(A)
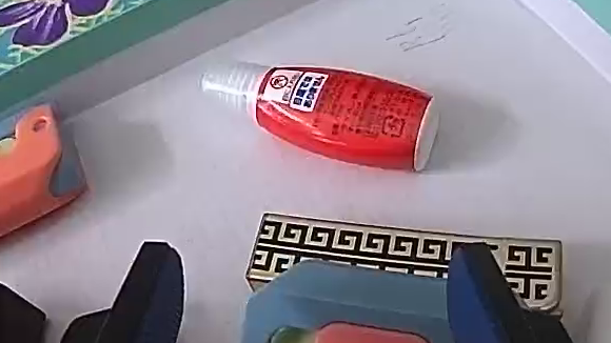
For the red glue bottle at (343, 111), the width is 0.03 metres.
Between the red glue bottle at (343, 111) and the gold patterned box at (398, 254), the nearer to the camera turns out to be the gold patterned box.
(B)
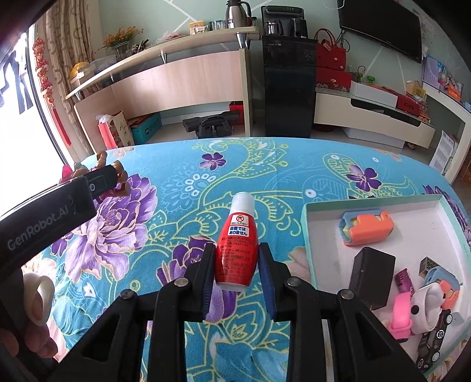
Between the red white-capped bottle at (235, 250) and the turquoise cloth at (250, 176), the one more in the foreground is the red white-capped bottle.
